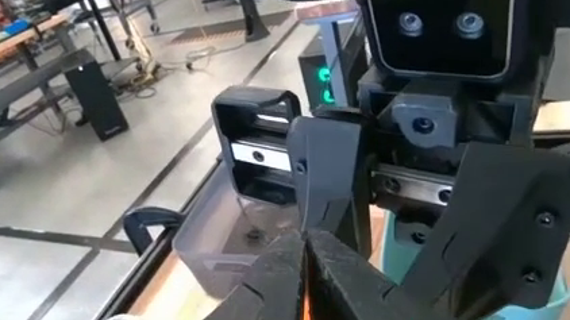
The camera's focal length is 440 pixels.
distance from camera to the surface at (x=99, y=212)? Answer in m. roughly 2.50 m
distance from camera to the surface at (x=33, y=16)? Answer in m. roughly 3.64 m
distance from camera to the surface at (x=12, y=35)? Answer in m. roughly 3.21 m
